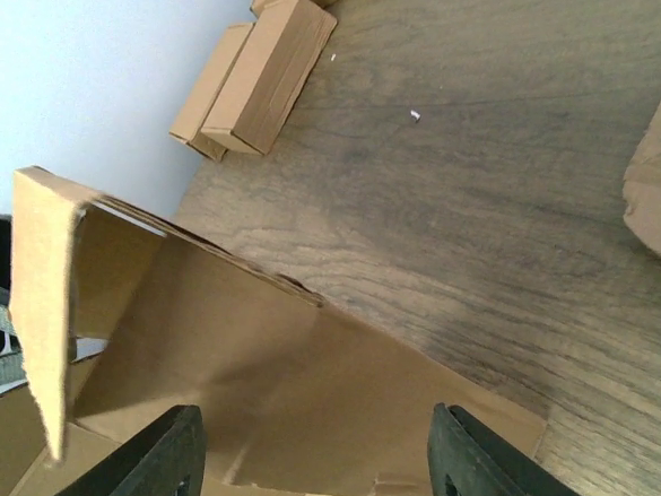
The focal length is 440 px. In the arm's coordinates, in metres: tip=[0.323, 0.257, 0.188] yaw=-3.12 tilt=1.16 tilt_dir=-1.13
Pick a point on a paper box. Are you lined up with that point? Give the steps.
Paper box: pixel (1, 475)
Spot straight below the gripper: (571, 491)
Error right in the picture: about -0.145 m
Error up in the picture: about 0.000 m
Picture right, in the arm's axes = (cos(yaw), sin(yaw)) = (cos(-3.12), sin(-3.12)) = (-1.000, -0.022)
Picture up, in the arm's axes = (-sin(yaw), cos(yaw)) = (0.022, -1.000)
Move = error right * picture right + error up * picture up = -0.145 * (-1.000, -0.022) + 0.000 * (0.022, -1.000) = (0.145, 0.003) m
Goal = tip + move = (0.323, 0.257) + (0.145, 0.003) = (0.468, 0.260) m
Length of the move = sqrt(0.145^2 + 0.003^2) = 0.145 m
Lined up (within 0.02 m)? 0.145 >= 0.02, so no
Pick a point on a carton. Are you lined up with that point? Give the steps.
Carton: pixel (649, 174)
Spot straight below the gripper: (571, 491)
Error right in the picture: about 0.080 m
Error up in the picture: about 0.139 m
Picture right, in the arm's axes = (cos(yaw), sin(yaw)) = (cos(-3.12), sin(-3.12)) = (-1.000, -0.022)
Picture up, in the arm's axes = (-sin(yaw), cos(yaw)) = (0.022, -1.000)
Move = error right * picture right + error up * picture up = 0.080 * (-1.000, -0.022) + 0.139 * (0.022, -1.000) = (-0.077, -0.141) m
Goal = tip + move = (0.323, 0.257) + (-0.077, -0.141) = (0.246, 0.116) m
Length of the move = sqrt((-0.077)^2 + (-0.141)^2) = 0.161 m
Lined up (within 0.02 m)? 0.161 >= 0.02, so no
